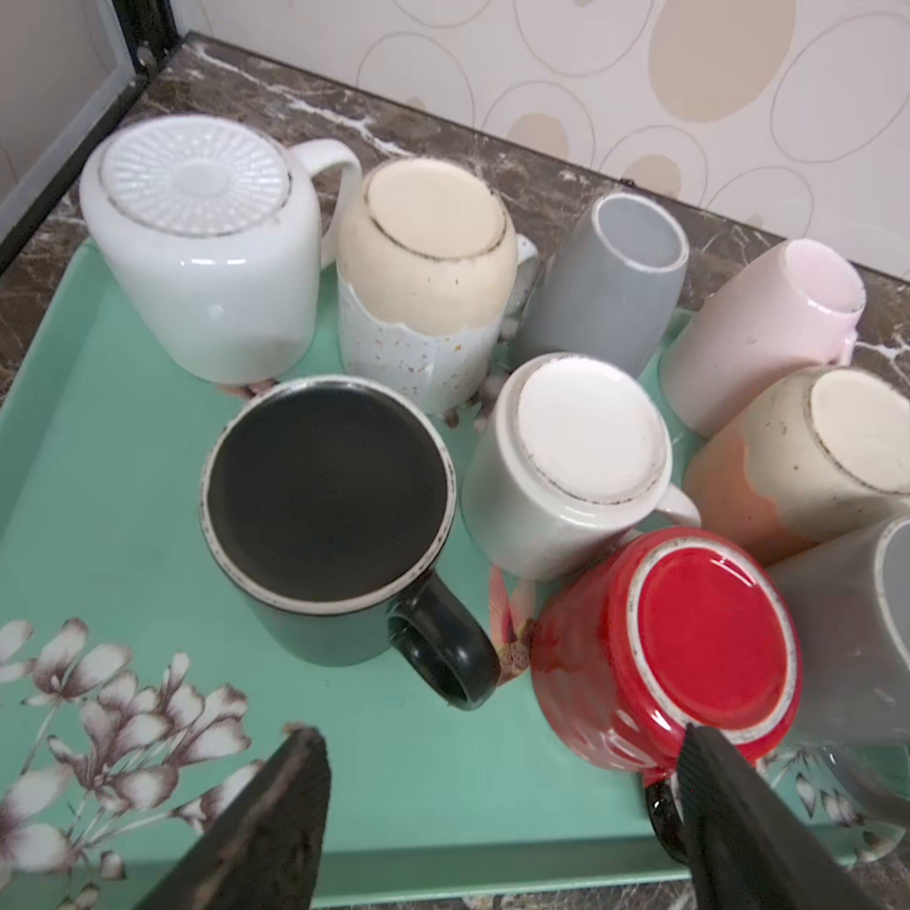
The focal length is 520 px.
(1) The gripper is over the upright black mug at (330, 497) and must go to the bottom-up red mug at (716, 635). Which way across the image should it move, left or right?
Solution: Right.
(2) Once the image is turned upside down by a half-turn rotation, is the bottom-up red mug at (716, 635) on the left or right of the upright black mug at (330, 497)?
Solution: Left.
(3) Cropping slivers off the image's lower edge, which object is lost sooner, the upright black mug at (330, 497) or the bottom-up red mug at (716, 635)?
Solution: The bottom-up red mug.
